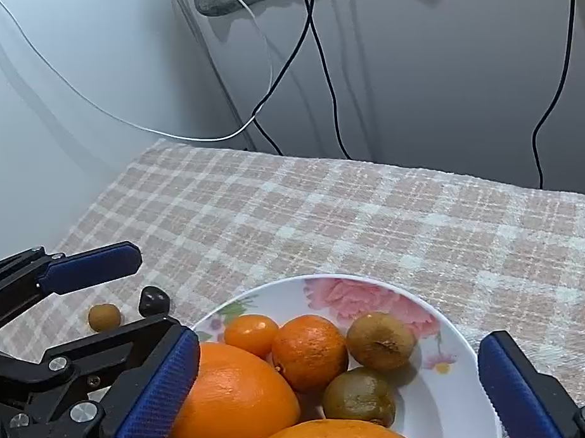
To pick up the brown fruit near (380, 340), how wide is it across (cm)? Maybe 2.9 cm.
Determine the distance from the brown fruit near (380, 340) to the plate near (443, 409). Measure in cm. Looks like 4.2 cm.
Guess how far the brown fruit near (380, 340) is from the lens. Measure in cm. Depth: 15.9 cm.
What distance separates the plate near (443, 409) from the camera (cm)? Around 15.0 cm.
